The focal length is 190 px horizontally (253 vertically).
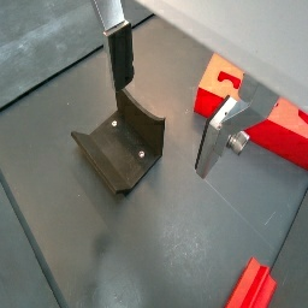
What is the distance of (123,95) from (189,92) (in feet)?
0.53

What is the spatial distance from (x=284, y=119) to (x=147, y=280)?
0.978ft

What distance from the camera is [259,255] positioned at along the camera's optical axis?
0.27 metres

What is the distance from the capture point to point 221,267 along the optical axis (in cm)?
26.2

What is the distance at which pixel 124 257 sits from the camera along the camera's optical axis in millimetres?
267

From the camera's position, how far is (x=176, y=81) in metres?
0.43

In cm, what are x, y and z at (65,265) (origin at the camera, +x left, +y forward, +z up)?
(12.0, 26.2, -11.8)

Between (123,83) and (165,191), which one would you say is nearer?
(123,83)

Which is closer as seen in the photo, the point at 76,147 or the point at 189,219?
the point at 189,219

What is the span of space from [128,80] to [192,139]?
21.2cm

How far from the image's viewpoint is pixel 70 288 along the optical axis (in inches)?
9.84

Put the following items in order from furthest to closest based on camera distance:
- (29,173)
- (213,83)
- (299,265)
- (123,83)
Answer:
(213,83) → (29,173) → (299,265) → (123,83)

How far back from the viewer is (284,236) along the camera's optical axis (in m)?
0.28

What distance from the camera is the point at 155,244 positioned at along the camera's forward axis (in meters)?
0.28

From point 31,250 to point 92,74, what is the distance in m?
0.30

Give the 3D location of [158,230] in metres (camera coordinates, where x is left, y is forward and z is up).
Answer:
(-0.012, 0.285, -0.087)

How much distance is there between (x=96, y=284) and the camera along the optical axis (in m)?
0.25
